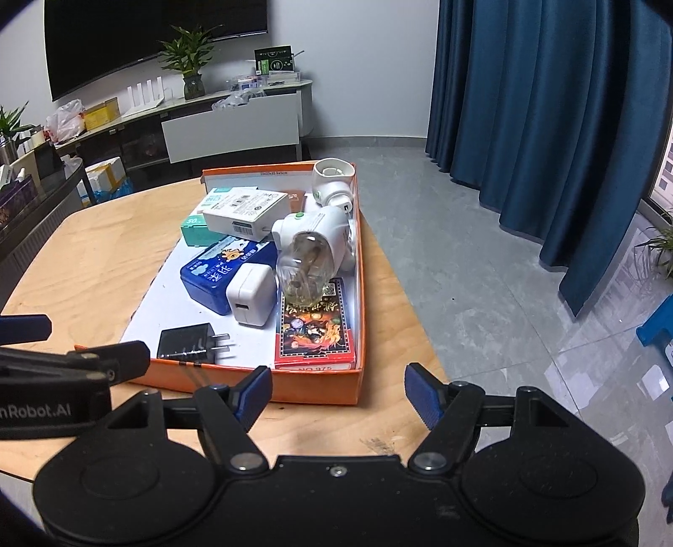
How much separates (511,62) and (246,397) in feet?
4.26

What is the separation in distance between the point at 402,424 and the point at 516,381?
1.888ft

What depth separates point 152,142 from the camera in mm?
1209

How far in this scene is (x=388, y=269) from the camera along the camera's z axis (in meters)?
0.32

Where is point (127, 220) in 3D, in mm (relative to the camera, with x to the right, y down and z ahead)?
(-342, -124, 417)

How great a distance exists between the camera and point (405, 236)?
104.2 centimetres

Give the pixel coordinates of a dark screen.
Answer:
(125,38)

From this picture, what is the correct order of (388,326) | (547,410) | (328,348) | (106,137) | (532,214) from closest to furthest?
1. (547,410)
2. (328,348)
3. (388,326)
4. (532,214)
5. (106,137)

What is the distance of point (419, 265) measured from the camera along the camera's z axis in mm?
926

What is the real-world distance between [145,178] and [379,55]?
144.3 centimetres

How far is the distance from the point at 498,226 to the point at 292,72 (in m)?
1.18

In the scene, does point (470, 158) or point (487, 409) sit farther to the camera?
point (470, 158)

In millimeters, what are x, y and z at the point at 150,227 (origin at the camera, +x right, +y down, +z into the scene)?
(-274, -101, 393)

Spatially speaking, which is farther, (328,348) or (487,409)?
(328,348)

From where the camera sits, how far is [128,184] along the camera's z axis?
1215 mm

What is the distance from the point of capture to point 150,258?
33.7 cm

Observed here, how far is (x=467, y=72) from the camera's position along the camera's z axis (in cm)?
108.4

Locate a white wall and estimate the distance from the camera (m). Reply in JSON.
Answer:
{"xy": [358, 63], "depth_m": 1.327}

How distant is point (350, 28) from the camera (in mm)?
1177
